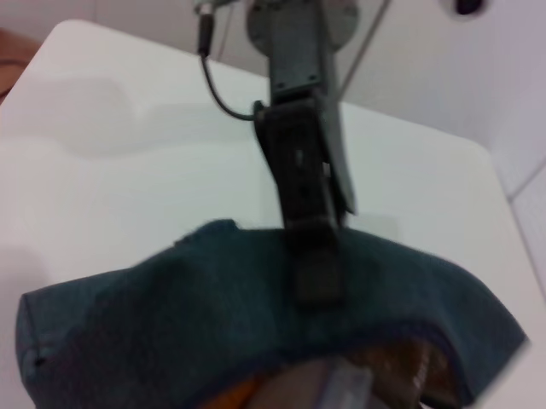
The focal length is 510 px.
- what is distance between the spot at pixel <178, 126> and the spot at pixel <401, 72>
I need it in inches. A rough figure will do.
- Looks like 14 in.
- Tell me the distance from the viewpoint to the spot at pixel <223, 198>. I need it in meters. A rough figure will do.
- 0.53 m from the camera.
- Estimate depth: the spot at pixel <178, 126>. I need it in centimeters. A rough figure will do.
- 58 cm from the camera.
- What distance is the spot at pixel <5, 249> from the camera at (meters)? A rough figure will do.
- That's 0.42 m.
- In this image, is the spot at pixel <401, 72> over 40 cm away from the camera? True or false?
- true
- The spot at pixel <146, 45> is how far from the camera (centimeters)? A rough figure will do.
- The spot at pixel <146, 45> sits about 66 cm away.
